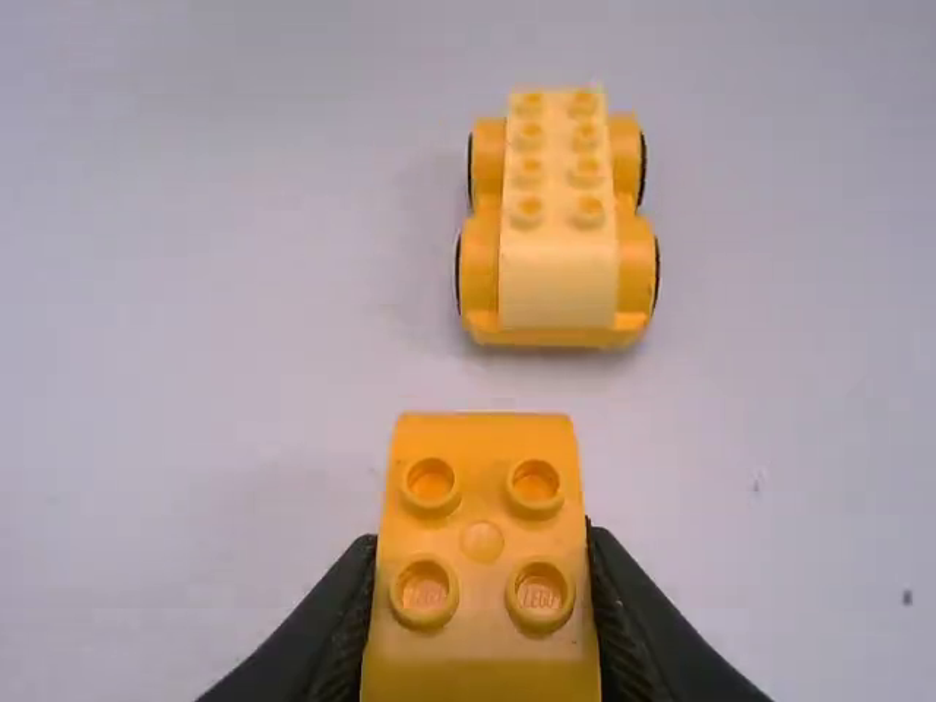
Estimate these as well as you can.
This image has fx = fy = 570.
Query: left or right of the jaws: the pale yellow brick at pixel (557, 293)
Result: Right.
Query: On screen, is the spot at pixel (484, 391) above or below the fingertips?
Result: Above.
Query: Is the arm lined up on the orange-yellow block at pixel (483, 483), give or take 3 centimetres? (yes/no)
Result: Yes.
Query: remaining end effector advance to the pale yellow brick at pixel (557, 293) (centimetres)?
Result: 7.6 centimetres.
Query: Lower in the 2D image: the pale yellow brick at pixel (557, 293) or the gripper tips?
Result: The gripper tips.
